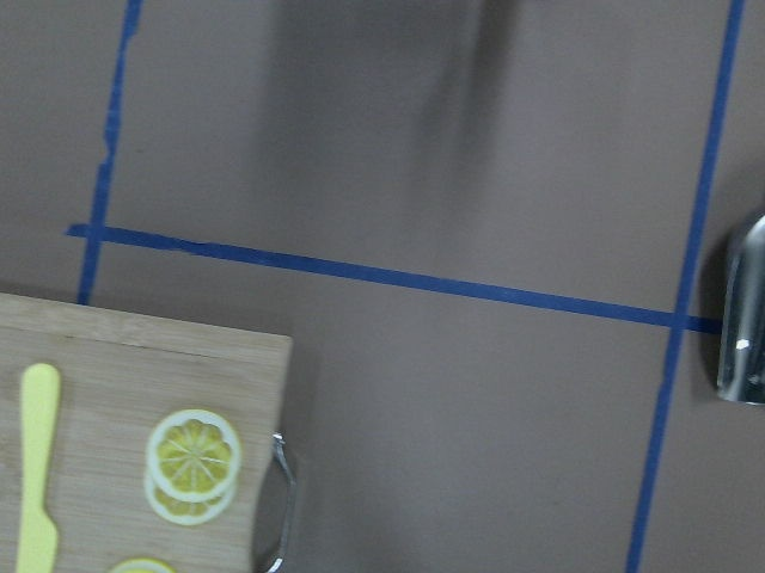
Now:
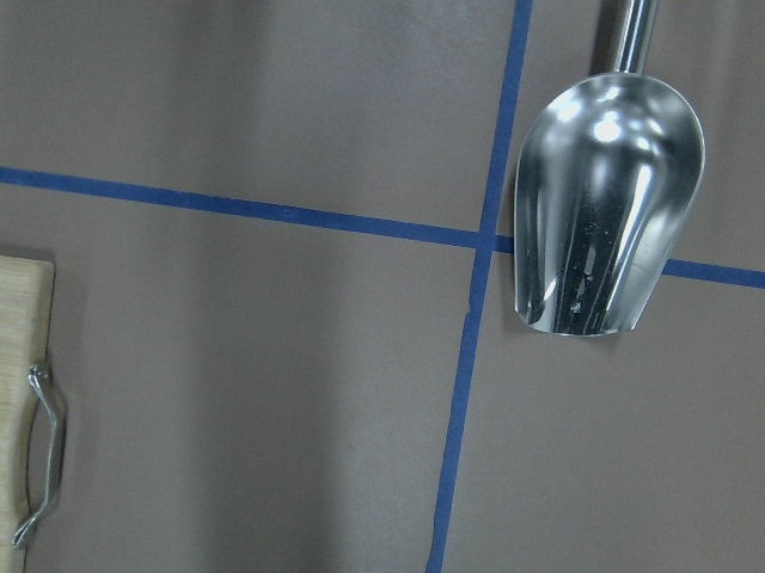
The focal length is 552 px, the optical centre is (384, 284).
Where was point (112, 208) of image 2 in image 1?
[348, 287]
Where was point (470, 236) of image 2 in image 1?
[665, 317]
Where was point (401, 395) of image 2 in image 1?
[601, 456]
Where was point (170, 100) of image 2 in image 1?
[404, 192]
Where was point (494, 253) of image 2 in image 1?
[685, 331]
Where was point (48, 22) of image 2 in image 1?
[294, 117]
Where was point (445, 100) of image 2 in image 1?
[647, 198]
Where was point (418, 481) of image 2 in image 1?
[615, 533]
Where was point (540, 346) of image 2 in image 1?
[725, 413]
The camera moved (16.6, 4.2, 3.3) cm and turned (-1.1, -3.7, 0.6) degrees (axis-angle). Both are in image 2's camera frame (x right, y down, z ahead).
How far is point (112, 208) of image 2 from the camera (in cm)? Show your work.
Match in image 1: (348, 287)
Lens distortion: small
With the camera's turn undone = (348, 287) rotated by (1.1, 3.7, -0.6) degrees = (384, 277)
Disparity in x = 384 - 112 = 272 px
Pixels from centre = 384 - 384 = 0 px
Depth = (focal length × move right - pixels from centre × move ahead) / disparity = (552 × 16.6 - 0 × 3.3) / 272 = (9163.2 - 0) / 272 = 9163.2 / 272 = 33.7 cm
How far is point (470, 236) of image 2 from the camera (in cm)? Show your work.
Match in image 1: (665, 317)
Lens distortion: small
With the camera's turn undone = (665, 317) rotated by (1.1, 3.7, -0.6) degrees = (711, 304)
Disparity in x = 711 - 470 = 241 px
Pixels from centre = 711 - 384 = 327 px
Depth = (focal length × move right - pixels from centre × move ahead) / disparity = (552 × 16.6 - 327 × 3.3) / 241 = (9163.2 - 1079.1) / 241 = 8084.1 / 241 = 33.5 cm
